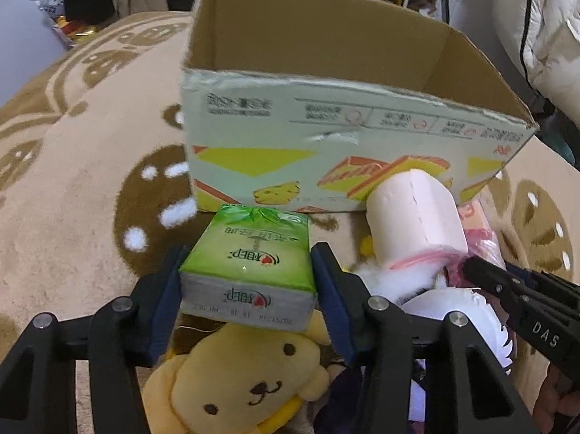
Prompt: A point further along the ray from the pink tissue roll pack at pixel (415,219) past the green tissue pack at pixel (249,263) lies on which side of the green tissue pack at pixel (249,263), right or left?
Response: Left

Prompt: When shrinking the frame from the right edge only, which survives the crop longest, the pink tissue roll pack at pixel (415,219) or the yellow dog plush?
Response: The yellow dog plush

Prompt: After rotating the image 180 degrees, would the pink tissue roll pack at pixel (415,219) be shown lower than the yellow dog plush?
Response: Yes

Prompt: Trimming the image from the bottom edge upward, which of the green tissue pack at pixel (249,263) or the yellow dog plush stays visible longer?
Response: The green tissue pack

